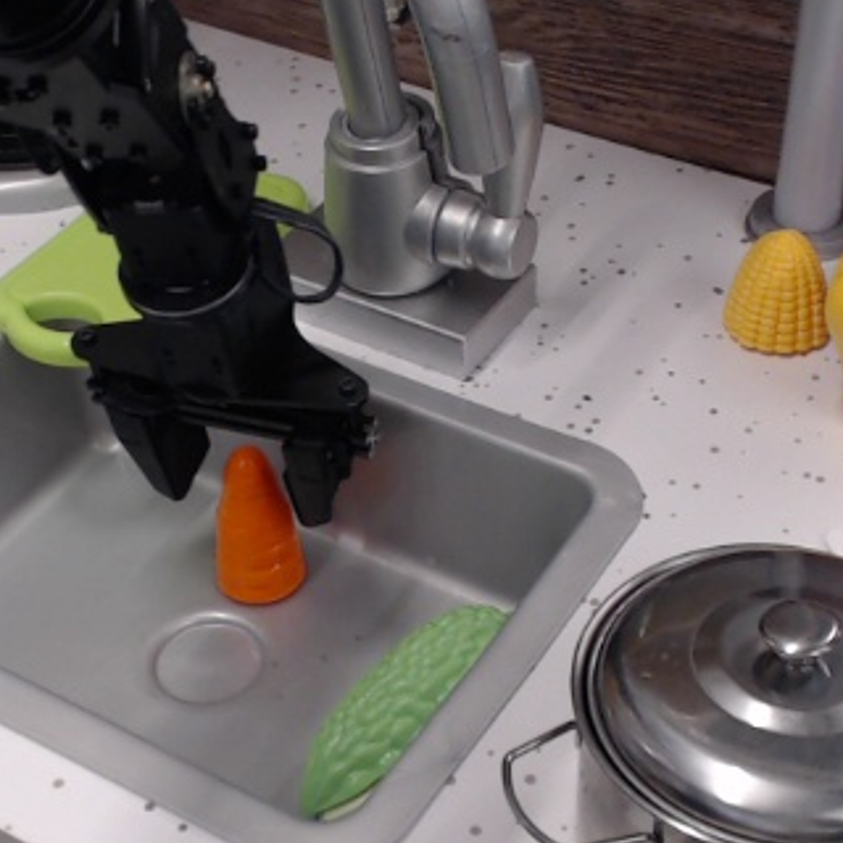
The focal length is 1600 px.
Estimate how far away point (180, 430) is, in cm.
56.1
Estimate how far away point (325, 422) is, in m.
0.515
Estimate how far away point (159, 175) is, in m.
0.454
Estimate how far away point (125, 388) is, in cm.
53.4
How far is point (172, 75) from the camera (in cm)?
40.8
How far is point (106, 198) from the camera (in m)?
0.450
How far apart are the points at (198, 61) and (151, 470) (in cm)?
16.7
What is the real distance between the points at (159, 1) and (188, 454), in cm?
20.1
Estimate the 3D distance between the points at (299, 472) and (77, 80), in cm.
17.8
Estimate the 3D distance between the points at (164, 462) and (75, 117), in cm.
17.5
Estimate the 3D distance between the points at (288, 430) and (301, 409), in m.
0.009
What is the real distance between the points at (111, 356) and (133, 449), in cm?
3.8
